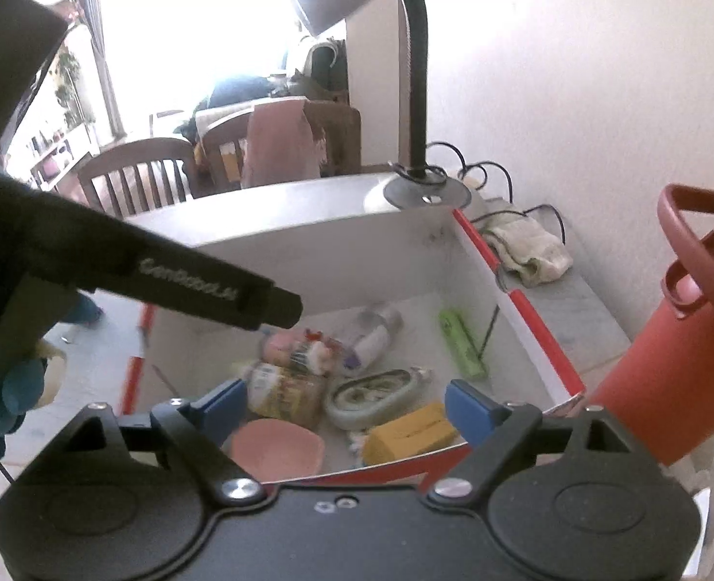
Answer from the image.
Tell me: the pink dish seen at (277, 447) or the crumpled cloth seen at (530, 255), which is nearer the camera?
pink dish
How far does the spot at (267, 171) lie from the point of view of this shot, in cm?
95.5
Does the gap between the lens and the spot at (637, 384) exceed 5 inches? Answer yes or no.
Yes.
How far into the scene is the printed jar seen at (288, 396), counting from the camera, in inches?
9.9
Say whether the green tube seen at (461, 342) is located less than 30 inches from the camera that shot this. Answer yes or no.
Yes.
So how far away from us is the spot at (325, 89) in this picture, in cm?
172.5
